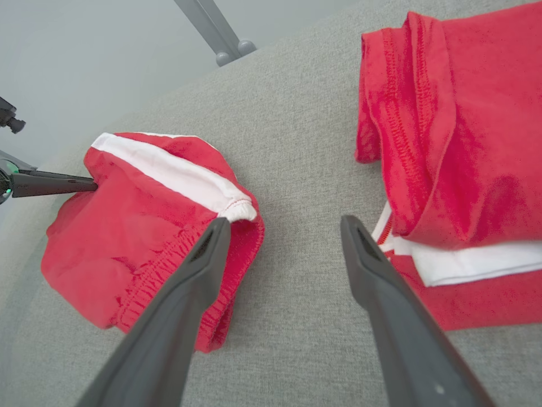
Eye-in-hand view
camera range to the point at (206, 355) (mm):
184
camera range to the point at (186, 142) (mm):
251
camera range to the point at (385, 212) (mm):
153
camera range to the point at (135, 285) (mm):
210
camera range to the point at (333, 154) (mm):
200
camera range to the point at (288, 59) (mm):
294
